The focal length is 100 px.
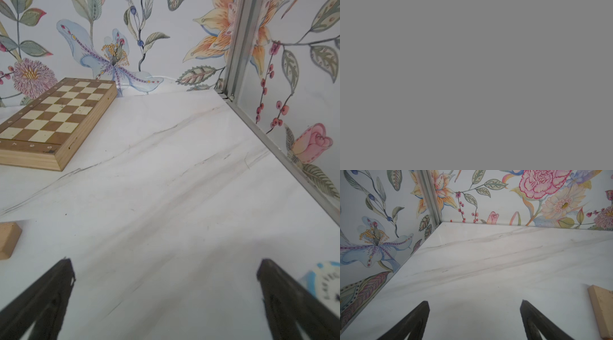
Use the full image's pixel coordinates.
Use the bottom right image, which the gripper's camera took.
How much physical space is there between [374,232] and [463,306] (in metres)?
0.288

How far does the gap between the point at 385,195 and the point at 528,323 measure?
15.66 inches

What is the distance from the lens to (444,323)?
0.534ft

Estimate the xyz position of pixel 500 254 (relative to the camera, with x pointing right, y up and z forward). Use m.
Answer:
(0.074, -0.004, 0.280)

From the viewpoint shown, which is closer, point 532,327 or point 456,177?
point 532,327

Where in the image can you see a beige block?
(601,309)

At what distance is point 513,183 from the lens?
35.7 cm

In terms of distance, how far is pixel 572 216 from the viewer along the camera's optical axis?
39.3 centimetres

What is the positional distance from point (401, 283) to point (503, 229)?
35.7cm

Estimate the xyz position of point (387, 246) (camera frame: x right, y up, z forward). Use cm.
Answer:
(-26.0, 1.8, 28.3)

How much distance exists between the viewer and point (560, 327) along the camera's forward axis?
0.501ft

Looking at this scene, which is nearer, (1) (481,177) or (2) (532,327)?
(2) (532,327)

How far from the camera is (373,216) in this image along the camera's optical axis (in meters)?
0.241

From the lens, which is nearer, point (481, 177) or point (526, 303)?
point (526, 303)

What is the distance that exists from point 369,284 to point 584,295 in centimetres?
49.0

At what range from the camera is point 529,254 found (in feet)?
0.904

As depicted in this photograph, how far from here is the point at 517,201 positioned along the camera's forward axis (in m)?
0.389

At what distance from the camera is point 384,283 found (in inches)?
11.02
